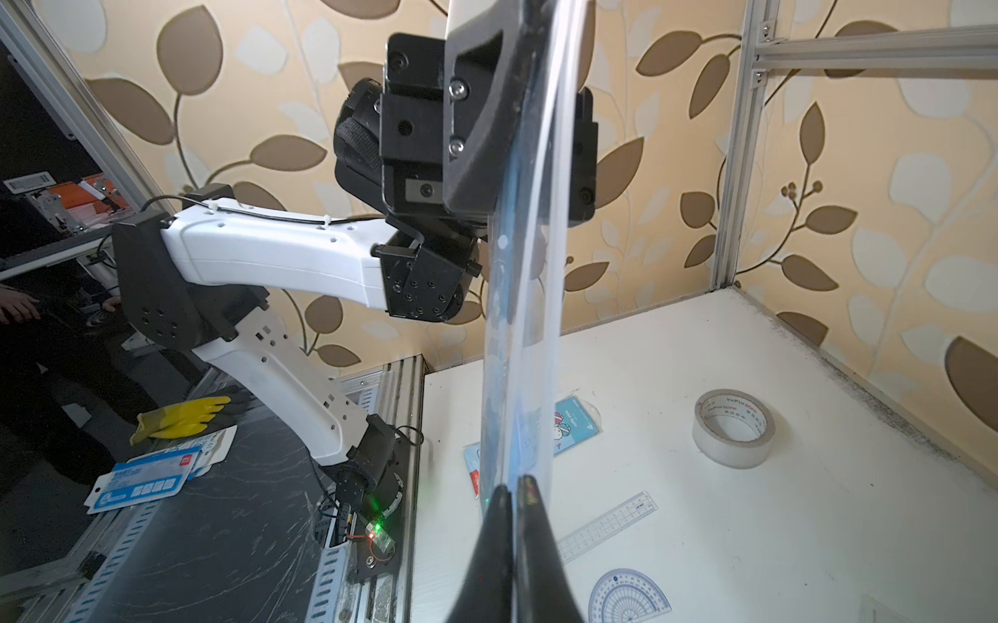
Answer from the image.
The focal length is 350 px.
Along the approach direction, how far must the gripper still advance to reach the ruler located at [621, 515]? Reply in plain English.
About 23.5 centimeters along the axis.
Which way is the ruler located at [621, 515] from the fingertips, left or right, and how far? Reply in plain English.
It's 14.8 centimeters to the right.
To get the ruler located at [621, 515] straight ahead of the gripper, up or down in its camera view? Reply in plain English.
Down from the camera's view.
